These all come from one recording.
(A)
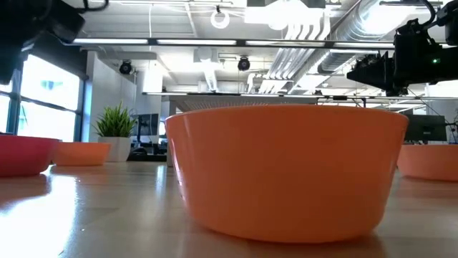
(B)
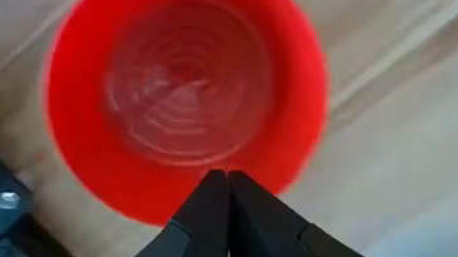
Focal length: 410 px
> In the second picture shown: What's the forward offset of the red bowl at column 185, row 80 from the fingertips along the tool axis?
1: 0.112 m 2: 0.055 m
1: 0.112 m
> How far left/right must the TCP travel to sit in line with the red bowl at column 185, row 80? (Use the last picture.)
0.015 m to the left
